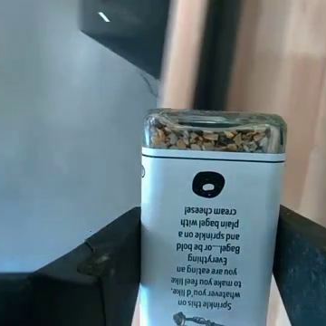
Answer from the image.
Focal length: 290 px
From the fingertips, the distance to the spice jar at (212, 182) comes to 3.2 centimetres.
